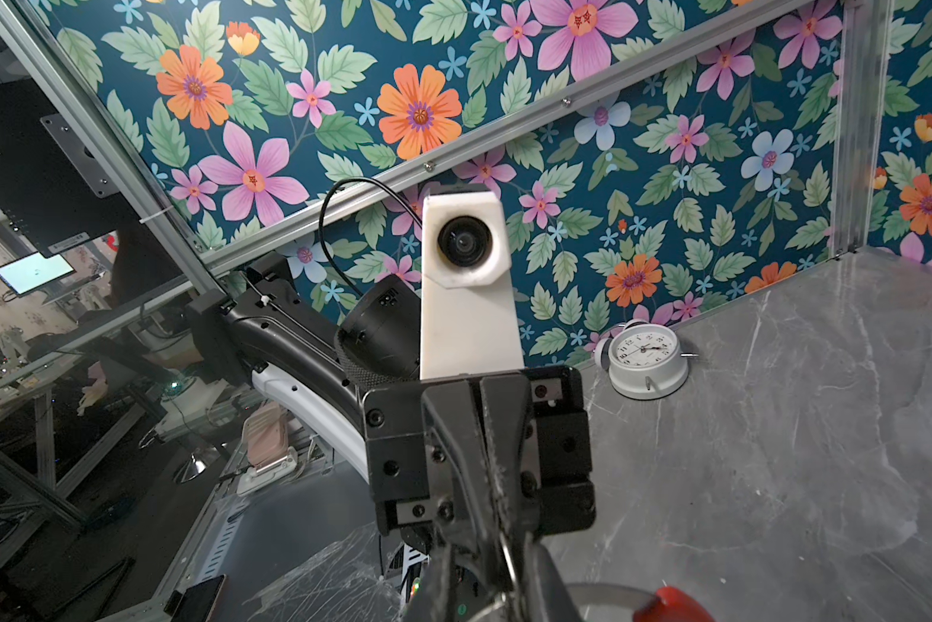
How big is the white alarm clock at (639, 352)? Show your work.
Physical size ≈ 12.1 cm
Opposite edges: (625, 328), (666, 396)
Size in the image = √((666 - 625)² + (396 - 328)²) = 79 px
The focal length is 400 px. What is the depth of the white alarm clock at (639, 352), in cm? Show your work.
Distance from the camera = focal length · physical size / size in the image = 400 · 12.1 / 79 = 61.3 cm
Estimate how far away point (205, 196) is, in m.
0.583
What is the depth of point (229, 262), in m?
0.607
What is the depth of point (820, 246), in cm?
74.5
